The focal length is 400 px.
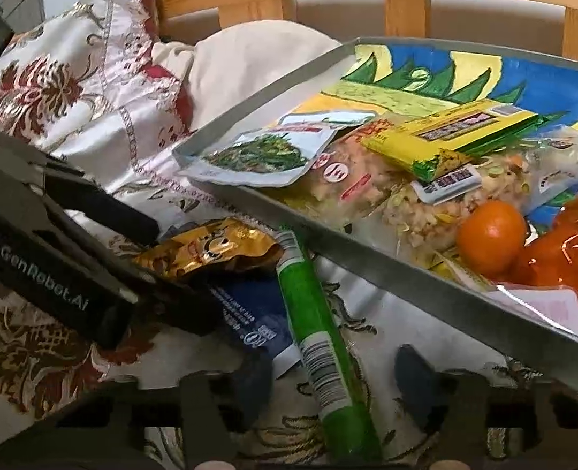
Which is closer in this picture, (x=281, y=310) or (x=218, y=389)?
(x=218, y=389)

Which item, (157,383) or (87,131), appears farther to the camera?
(87,131)

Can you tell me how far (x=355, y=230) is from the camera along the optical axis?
7.44 inches

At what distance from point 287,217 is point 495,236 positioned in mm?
105

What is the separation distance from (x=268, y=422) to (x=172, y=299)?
2.31 inches

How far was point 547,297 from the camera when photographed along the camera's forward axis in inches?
4.58

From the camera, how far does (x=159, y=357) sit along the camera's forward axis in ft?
0.59

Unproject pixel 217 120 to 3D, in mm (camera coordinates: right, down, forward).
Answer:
(-65, -101, 342)

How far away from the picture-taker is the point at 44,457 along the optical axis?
0.169 ft

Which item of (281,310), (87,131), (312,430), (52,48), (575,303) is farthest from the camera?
(52,48)

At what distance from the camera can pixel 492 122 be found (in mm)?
192

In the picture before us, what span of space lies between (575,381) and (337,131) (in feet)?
0.68

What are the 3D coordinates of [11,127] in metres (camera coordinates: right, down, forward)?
(-0.322, -0.127, 0.368)

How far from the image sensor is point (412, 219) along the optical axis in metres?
0.17

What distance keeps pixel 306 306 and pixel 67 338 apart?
0.14 m

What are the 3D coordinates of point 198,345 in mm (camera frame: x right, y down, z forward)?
(-43, 51, 181)

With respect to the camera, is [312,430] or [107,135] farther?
[107,135]

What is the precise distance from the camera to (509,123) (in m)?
0.19

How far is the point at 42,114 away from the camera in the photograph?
403 mm

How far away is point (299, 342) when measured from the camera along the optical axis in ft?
0.52

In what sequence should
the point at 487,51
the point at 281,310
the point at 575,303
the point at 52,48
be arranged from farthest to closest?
the point at 52,48 → the point at 487,51 → the point at 281,310 → the point at 575,303

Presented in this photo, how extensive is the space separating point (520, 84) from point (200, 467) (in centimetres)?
33.9

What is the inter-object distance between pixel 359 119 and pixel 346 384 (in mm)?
241
